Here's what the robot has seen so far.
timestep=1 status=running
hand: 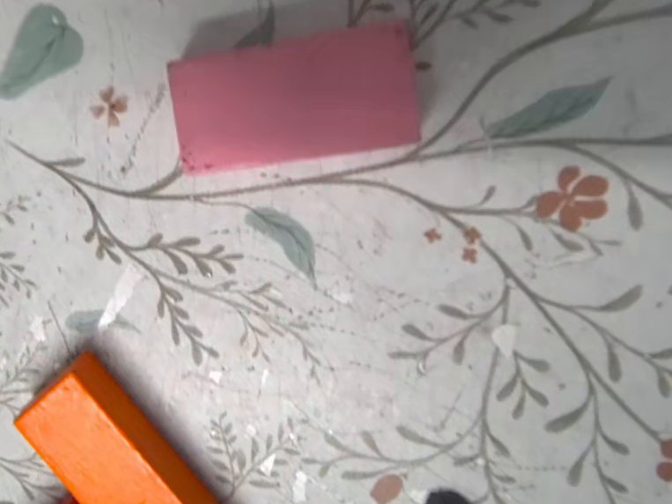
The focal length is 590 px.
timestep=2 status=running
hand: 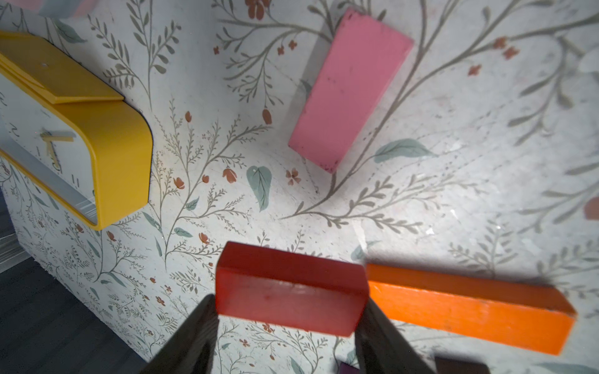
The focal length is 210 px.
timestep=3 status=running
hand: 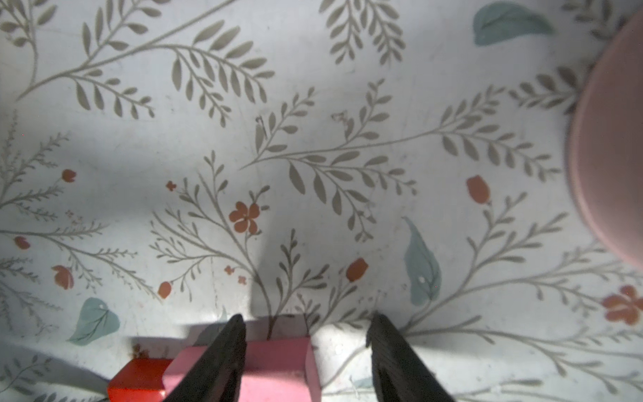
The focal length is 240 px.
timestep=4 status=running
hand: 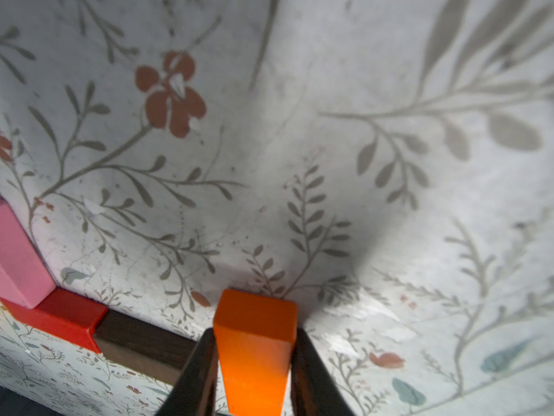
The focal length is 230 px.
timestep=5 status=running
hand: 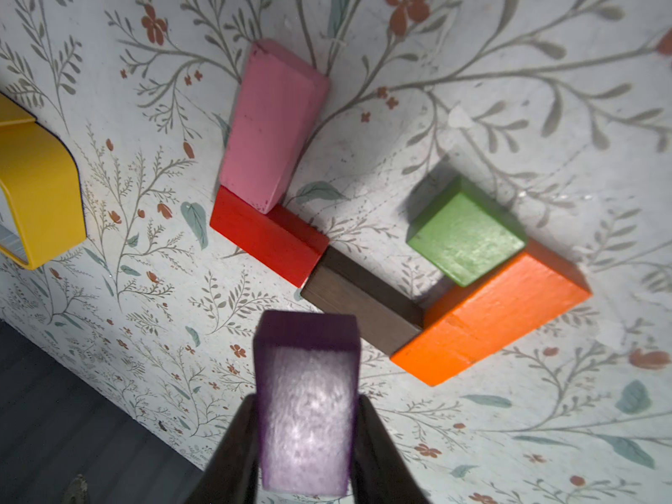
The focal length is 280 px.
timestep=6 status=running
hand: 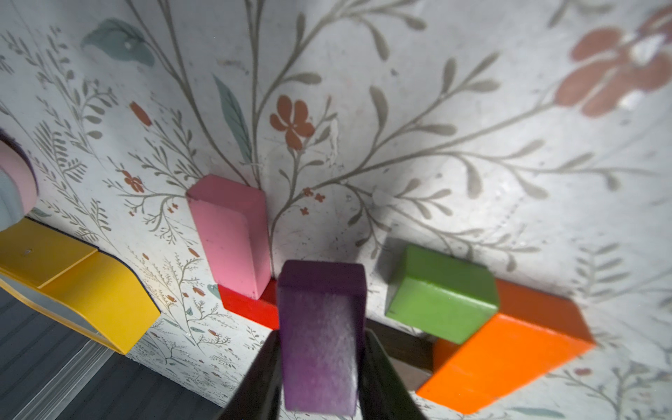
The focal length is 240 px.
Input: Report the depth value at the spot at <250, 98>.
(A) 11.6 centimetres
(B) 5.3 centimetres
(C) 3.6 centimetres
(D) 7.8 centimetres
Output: D
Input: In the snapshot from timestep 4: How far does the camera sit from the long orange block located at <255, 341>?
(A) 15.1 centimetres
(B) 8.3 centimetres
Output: B
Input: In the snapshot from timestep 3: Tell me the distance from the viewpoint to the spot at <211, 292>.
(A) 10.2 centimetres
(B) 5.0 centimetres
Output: A
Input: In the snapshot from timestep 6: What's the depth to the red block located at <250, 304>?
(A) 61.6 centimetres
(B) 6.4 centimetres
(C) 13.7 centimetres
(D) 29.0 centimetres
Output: C
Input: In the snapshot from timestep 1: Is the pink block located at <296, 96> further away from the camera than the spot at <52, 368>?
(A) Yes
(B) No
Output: B
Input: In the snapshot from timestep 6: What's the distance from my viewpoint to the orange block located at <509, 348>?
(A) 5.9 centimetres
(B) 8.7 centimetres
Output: B
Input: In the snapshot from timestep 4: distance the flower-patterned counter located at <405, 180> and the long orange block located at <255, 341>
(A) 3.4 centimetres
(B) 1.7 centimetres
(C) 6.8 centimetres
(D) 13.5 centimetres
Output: C
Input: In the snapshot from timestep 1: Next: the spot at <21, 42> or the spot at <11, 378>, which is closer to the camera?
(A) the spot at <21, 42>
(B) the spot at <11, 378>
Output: A
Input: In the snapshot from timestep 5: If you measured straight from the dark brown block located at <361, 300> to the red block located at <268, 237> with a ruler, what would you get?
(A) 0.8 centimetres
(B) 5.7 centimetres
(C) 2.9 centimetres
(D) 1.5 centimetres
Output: B
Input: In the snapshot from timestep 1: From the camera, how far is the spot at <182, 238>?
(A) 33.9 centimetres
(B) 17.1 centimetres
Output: B
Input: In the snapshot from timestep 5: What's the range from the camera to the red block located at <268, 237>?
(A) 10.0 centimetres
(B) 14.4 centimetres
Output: B
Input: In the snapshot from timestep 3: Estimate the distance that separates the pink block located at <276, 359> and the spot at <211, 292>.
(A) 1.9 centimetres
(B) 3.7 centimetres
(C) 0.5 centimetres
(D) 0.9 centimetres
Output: B
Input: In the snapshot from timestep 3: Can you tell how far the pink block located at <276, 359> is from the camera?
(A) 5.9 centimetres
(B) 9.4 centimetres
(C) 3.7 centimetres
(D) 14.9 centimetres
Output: B
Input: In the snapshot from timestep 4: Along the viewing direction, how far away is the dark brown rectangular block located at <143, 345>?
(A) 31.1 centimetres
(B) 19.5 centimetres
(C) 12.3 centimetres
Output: C
